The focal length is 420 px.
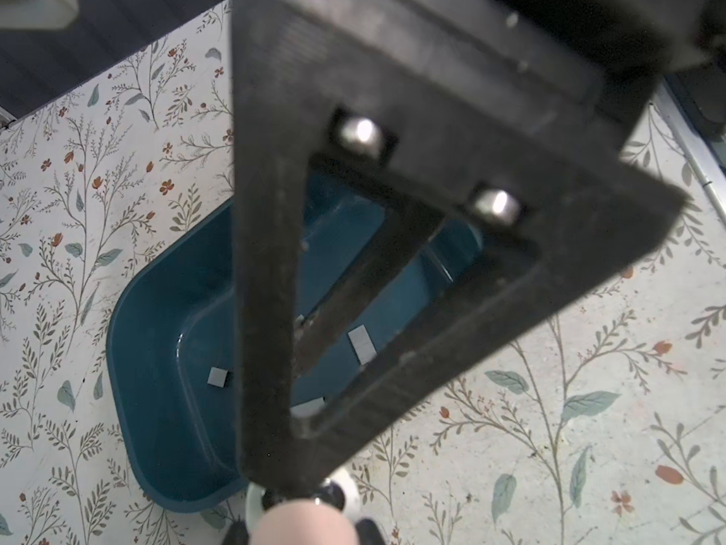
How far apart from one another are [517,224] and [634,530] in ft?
0.772

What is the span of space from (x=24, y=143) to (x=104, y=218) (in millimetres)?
226

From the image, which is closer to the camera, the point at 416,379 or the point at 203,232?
the point at 416,379

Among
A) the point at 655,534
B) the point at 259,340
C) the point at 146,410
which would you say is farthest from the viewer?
the point at 146,410

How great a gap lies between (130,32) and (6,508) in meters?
0.553

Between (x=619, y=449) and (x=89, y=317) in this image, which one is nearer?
(x=619, y=449)

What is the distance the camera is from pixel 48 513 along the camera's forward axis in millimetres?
315

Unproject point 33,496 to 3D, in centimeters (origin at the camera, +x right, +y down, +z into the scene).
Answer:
(-29.1, 18.4, 32.5)

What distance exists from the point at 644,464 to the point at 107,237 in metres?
0.460

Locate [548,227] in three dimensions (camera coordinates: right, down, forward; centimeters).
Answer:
(2.6, -0.6, 6.6)

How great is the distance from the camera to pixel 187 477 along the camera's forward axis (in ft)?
0.853

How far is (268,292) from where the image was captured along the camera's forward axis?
66 mm

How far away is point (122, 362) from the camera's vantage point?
278 mm

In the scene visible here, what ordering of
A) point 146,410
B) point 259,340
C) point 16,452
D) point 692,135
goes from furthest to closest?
point 16,452, point 692,135, point 146,410, point 259,340

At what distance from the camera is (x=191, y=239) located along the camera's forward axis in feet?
0.959

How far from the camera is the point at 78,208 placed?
439 mm

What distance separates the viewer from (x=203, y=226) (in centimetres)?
29.1

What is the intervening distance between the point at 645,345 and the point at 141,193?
0.430 m

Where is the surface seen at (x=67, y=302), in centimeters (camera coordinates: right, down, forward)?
(-30.3, 2.8, 39.4)

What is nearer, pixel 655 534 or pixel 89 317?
pixel 655 534

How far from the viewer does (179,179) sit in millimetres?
408

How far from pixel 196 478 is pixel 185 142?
308 mm

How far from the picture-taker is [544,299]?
0.237ft
